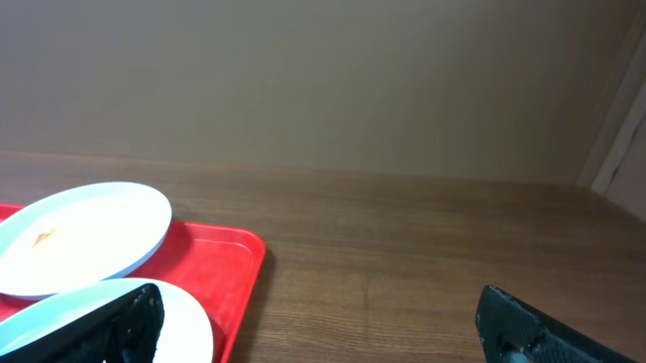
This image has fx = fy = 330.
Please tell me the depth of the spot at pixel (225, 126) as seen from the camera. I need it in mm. I'd say 597 mm.
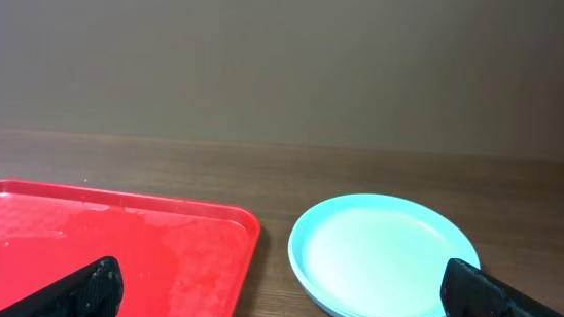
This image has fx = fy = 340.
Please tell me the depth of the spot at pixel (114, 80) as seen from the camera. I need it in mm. I'd say 609 mm.
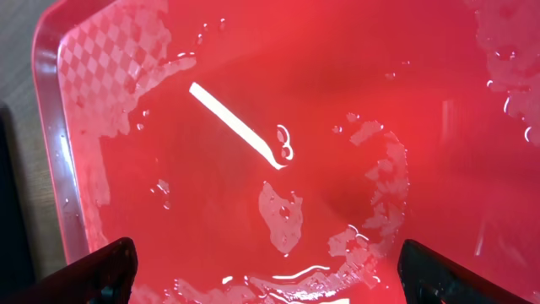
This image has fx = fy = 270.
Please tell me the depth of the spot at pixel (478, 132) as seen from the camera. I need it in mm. I'd say 117 mm.
